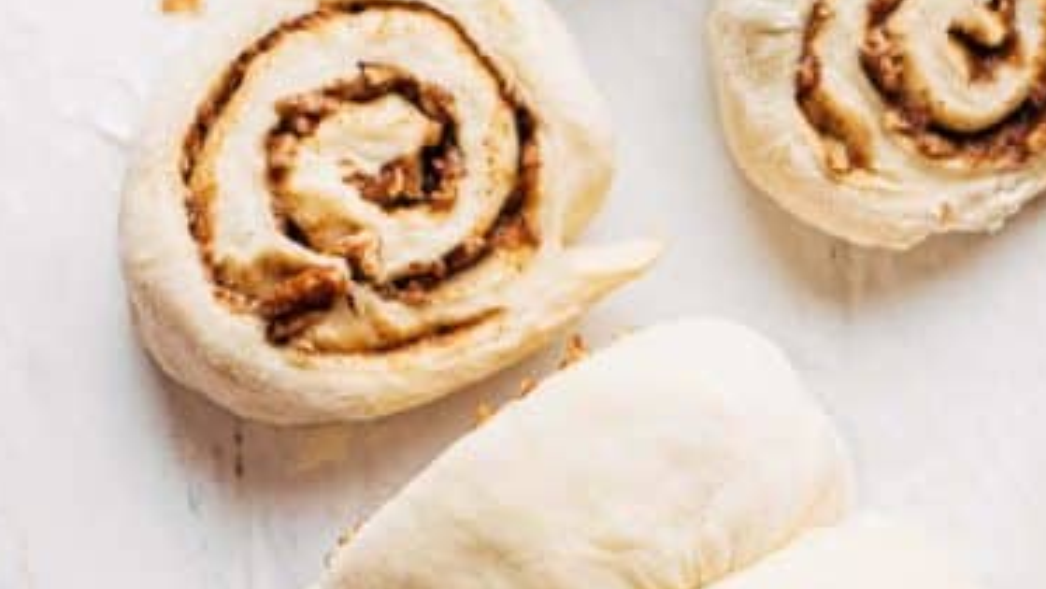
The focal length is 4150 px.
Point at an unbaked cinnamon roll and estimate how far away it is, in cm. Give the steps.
Position in the image: (368, 192)
Edges: (144, 340), (570, 46)
Span in the image = √((570 - 144)² + (340 - 46)²) = 518 px
True span ≈ 8.5 cm
Depth = focal length · true span / span in the image = 4150 · 8.5 / 518 = 68.1 cm
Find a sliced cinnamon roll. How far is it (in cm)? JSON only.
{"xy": [573, 528], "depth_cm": 65.6}
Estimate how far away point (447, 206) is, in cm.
68.7
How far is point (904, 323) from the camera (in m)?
0.709
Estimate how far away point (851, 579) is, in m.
0.661
